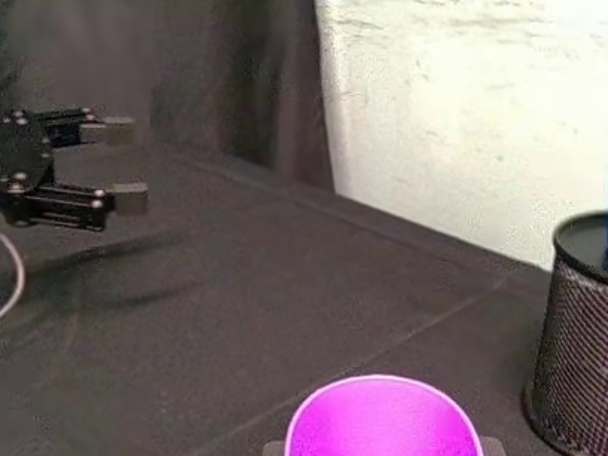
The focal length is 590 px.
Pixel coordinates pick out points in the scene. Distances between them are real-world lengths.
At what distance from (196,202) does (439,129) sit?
1.333ft

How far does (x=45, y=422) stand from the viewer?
0.999ft

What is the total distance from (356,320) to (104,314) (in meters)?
0.17

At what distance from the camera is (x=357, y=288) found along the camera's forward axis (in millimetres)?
430

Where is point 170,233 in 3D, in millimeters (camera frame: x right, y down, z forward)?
(-121, 6, 543)

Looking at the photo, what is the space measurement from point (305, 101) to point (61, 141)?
0.60 meters

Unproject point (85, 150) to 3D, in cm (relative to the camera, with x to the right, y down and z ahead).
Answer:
(-30.5, -10.7, 84.7)

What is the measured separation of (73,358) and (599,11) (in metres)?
0.62

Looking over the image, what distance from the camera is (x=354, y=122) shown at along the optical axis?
1015 millimetres

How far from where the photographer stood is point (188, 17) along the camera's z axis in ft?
2.76

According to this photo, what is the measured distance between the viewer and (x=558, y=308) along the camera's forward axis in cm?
25.6

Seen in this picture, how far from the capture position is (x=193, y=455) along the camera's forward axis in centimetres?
27.6

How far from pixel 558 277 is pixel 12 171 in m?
0.30

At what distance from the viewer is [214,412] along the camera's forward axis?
30.6 centimetres

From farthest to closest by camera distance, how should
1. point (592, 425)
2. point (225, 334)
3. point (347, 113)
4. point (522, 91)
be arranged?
point (347, 113) > point (522, 91) > point (225, 334) > point (592, 425)

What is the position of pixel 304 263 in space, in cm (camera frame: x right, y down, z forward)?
(0.0, 2.9, 47.5)

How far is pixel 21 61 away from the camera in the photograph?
0.76 m

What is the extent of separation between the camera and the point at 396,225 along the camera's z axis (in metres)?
0.54

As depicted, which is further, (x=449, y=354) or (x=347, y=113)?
(x=347, y=113)

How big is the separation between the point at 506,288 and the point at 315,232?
0.602 feet

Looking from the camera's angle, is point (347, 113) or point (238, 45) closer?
point (238, 45)

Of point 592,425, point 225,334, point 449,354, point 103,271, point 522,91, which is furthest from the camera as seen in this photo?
point 522,91

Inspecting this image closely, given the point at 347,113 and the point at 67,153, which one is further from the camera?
the point at 347,113
